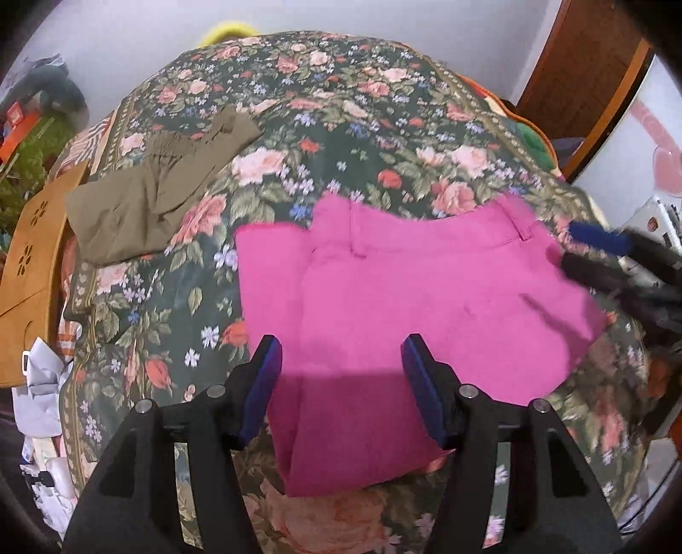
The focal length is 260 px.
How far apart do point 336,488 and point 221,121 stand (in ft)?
1.407

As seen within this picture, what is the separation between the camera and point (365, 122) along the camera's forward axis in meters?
0.300

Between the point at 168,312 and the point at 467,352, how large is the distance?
193 mm

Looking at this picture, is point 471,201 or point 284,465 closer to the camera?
point 284,465

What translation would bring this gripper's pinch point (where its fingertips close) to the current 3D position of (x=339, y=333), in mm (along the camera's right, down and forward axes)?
(-1, -5, 1)

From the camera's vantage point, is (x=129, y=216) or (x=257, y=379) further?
(x=129, y=216)

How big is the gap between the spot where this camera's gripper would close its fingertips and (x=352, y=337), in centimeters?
0.6

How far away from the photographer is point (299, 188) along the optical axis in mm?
224

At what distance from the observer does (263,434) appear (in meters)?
0.112

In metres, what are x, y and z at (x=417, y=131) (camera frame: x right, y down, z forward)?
(0.111, -0.212, 0.336)

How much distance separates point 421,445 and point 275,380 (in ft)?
0.231

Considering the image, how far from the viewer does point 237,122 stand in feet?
0.892

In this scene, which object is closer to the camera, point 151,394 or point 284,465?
point 284,465

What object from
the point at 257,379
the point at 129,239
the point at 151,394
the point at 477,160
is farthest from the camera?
the point at 477,160

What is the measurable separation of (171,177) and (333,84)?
0.299 meters

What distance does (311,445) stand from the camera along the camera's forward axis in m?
0.094

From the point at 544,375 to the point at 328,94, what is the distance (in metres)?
0.432

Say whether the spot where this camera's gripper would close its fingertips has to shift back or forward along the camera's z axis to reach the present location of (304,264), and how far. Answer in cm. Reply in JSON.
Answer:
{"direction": "forward", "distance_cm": 3.2}

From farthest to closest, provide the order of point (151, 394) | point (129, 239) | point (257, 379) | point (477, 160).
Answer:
point (477, 160)
point (129, 239)
point (151, 394)
point (257, 379)

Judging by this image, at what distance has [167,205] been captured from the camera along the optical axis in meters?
0.281

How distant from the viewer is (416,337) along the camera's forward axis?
11.1cm

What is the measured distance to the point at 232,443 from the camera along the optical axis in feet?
0.198

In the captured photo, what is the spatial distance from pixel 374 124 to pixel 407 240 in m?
0.215

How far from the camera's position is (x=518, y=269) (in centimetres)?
17.5

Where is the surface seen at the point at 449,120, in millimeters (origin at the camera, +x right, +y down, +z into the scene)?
(174, -249, 345)

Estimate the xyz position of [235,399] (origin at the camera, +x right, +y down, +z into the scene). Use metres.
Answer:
(-0.034, 0.039, 0.071)

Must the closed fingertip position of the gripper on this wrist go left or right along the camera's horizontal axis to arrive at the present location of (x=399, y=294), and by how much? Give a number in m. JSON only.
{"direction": "right", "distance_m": 0.033}
